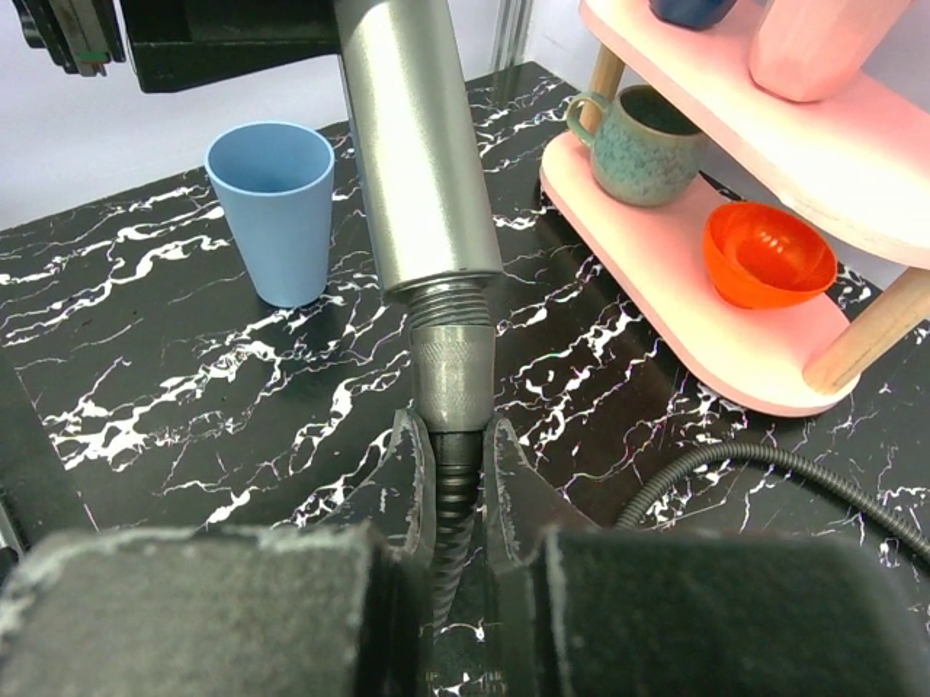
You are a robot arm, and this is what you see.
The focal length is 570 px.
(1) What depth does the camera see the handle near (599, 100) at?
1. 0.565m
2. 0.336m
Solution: 1.
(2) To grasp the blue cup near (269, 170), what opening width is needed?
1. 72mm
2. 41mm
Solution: 1.
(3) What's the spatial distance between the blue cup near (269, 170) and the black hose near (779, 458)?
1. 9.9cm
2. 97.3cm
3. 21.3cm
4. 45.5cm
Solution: 4.
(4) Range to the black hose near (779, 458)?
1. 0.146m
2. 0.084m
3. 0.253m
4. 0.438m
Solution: 4.
